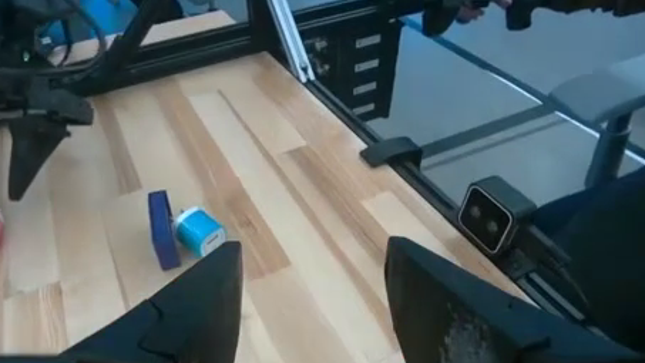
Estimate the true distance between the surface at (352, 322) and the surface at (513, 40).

269.2 cm

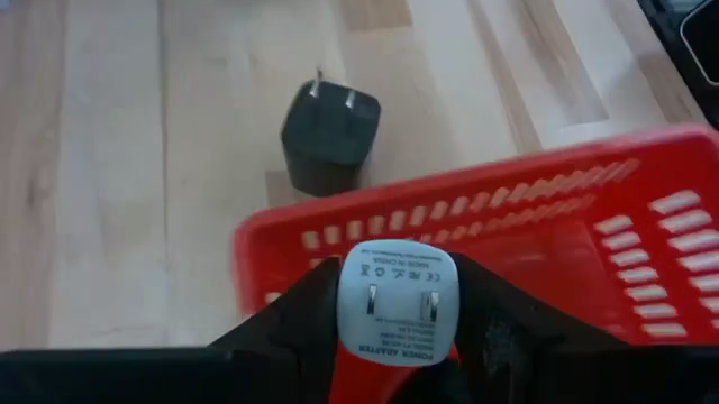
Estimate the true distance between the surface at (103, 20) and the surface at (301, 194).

14.1 cm

